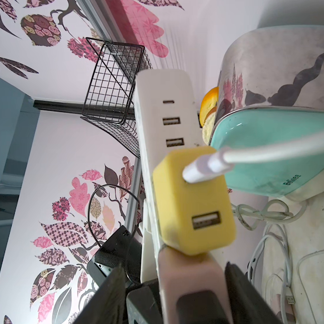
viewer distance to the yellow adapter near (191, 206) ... 3.1 inches
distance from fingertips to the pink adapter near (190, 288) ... 1.0 inches
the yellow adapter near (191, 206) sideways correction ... Right: 0.3 inches
